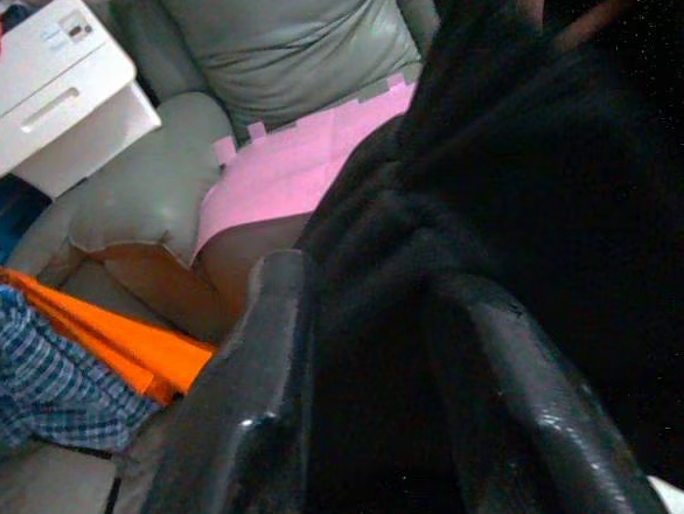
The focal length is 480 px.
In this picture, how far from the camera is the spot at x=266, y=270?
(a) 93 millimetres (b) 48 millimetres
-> (a) 93 millimetres
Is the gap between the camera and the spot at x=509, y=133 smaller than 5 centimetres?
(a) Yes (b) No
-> (b) No
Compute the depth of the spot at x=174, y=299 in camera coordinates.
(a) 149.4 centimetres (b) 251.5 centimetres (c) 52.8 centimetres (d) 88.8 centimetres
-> (d) 88.8 centimetres
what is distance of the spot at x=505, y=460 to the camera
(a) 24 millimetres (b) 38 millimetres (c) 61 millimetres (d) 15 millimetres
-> (c) 61 millimetres
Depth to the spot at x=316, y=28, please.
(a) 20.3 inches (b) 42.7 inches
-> (b) 42.7 inches
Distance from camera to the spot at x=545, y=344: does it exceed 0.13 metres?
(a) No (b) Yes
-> (a) No
